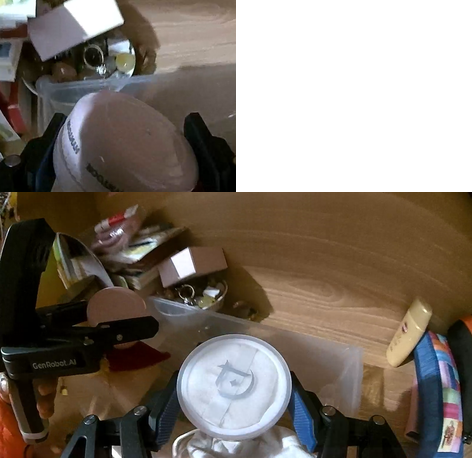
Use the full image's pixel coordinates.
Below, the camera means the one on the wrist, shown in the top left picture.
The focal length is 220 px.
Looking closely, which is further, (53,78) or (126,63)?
(126,63)

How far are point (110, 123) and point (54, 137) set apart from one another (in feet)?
0.091

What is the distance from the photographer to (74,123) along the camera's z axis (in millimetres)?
76

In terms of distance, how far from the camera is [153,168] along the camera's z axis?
74 millimetres

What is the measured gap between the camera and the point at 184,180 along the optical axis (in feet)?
0.253

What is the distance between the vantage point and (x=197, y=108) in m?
0.222

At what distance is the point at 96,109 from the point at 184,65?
24.4cm

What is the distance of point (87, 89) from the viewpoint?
158 millimetres

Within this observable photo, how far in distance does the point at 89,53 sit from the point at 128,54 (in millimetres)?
39

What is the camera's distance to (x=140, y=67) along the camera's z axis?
25.3cm

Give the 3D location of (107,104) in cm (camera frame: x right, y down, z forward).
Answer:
(-0.4, 0.4, 8.6)

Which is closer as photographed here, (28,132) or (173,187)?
(173,187)

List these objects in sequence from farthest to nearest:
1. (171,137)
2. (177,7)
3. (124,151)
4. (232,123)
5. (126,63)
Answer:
1. (177,7)
2. (232,123)
3. (126,63)
4. (171,137)
5. (124,151)

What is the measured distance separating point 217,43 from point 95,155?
1.016ft

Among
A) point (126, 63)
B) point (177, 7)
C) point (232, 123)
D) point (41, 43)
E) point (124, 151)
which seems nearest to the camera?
point (124, 151)

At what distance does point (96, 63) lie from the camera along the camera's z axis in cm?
18.2

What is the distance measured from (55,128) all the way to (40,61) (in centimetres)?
9.5

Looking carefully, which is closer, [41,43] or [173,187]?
[173,187]

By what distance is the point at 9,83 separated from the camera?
154 mm

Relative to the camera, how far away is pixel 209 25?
283 millimetres

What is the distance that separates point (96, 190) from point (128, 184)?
0.035 feet

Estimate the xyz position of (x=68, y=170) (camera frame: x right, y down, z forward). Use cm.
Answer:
(-1.7, 2.7, 7.4)

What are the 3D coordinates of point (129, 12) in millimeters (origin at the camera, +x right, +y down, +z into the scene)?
(13, -94, 239)
